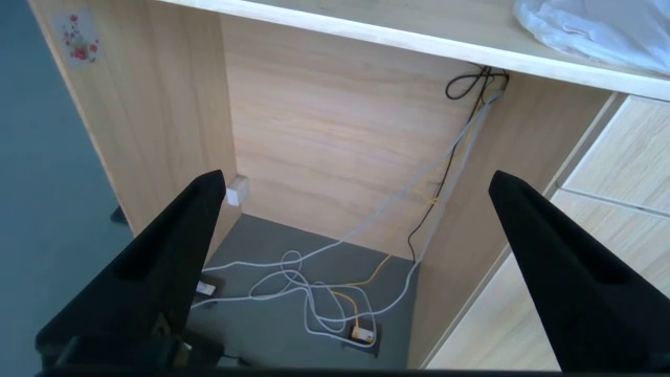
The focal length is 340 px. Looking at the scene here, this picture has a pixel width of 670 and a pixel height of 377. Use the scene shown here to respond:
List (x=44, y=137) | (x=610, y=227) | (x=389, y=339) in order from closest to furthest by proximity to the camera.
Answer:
(x=610, y=227), (x=389, y=339), (x=44, y=137)

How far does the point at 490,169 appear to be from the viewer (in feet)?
2.278

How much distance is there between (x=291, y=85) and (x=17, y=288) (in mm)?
1107

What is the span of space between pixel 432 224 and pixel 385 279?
24.6cm

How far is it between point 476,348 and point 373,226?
552 millimetres

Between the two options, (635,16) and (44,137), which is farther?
(44,137)

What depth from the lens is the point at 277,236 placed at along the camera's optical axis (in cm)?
125.3

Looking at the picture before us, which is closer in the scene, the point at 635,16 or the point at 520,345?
the point at 635,16

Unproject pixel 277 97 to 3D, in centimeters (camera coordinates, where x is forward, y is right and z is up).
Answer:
(94.6, -15.1, 26.9)

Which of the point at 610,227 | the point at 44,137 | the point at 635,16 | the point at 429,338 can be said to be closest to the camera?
the point at 635,16

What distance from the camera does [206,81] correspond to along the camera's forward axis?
0.841m

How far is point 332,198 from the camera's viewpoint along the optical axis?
3.762 ft

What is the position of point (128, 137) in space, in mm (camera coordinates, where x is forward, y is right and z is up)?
(633, -382, 107)

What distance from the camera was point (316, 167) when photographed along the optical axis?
1074mm

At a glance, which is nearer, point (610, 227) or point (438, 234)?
point (610, 227)

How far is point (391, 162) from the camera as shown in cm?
99.4

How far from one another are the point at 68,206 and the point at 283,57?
1.108m

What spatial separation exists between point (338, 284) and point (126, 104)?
80.7cm

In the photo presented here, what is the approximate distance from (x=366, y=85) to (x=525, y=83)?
364 mm

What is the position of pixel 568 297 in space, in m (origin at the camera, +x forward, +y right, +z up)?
(0.086, 0.060, -0.026)

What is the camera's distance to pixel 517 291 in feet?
1.837

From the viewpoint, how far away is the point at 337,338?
1026 millimetres

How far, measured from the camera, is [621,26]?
31.6cm
